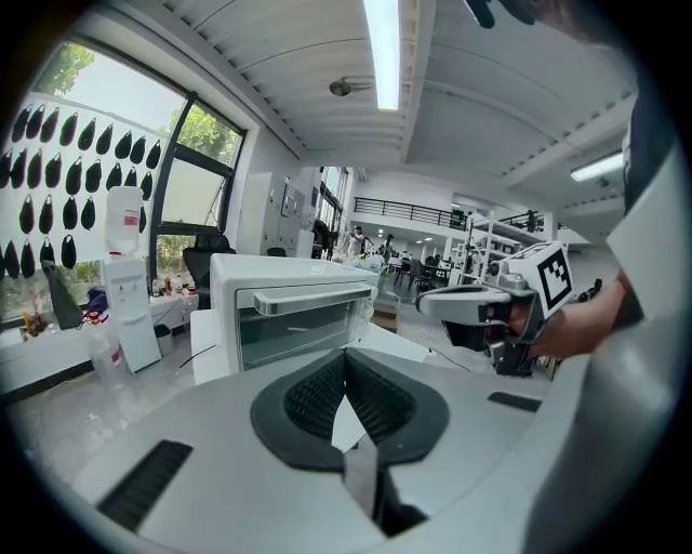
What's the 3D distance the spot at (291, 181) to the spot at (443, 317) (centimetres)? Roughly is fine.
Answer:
Around 330 centimetres.
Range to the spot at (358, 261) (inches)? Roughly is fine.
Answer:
Estimated at 25 inches.
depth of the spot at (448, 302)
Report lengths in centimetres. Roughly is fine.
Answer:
That's 16 centimetres.
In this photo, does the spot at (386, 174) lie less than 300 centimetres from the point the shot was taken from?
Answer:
No
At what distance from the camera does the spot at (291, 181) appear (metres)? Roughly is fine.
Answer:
2.74 metres or so.
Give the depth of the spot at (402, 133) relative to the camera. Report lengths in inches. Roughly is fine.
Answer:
I'd estimate 73 inches.
